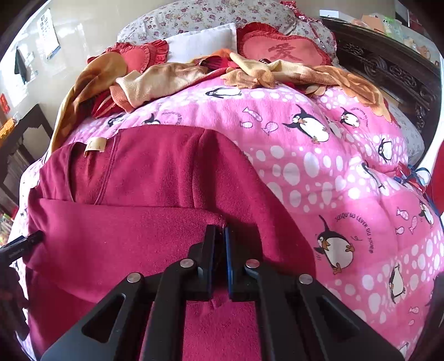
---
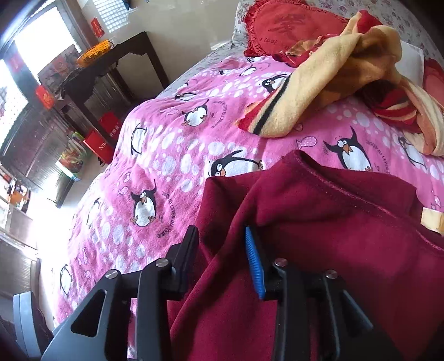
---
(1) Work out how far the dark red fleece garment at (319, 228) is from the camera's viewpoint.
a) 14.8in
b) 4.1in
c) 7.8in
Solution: b
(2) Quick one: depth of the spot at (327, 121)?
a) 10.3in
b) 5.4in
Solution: b
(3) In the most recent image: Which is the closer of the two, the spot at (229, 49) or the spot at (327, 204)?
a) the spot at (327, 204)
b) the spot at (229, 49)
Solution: a
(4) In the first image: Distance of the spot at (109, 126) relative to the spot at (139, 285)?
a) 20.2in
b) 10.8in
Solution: b
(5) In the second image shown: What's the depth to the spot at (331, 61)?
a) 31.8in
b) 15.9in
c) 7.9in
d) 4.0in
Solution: d
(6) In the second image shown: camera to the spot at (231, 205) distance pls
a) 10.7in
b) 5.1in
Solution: b
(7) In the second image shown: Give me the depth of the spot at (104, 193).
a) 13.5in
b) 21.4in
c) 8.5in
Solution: c
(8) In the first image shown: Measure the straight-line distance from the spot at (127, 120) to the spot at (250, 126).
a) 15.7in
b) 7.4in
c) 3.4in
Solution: b
